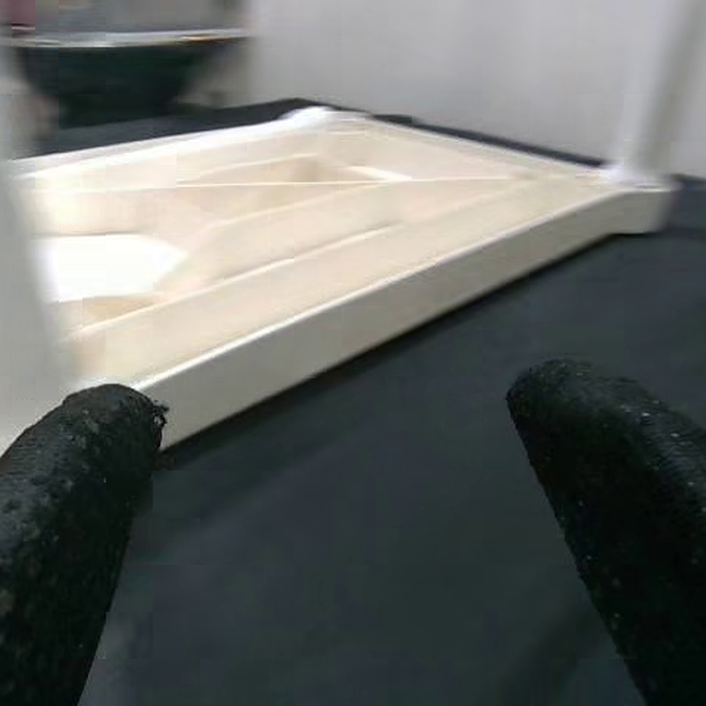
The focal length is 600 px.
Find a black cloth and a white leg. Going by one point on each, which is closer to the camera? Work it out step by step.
Black cloth: pixel (350, 543), depth ≈ 21.5 cm
White leg: pixel (662, 80), depth ≈ 43.6 cm
Depths: 21.5 < 43.6
Closer: black cloth
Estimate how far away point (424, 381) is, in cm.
29.6
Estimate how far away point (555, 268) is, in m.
0.424
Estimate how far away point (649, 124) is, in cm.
45.4
